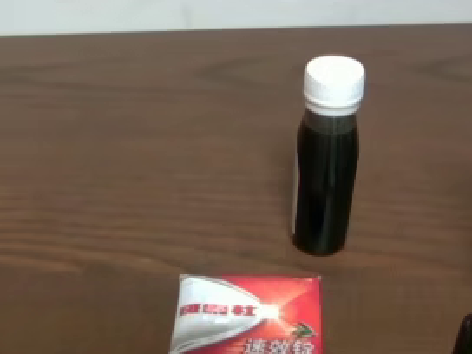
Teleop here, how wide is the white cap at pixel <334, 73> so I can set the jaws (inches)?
about 1.1 in
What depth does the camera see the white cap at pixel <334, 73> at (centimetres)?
about 28.0 cm
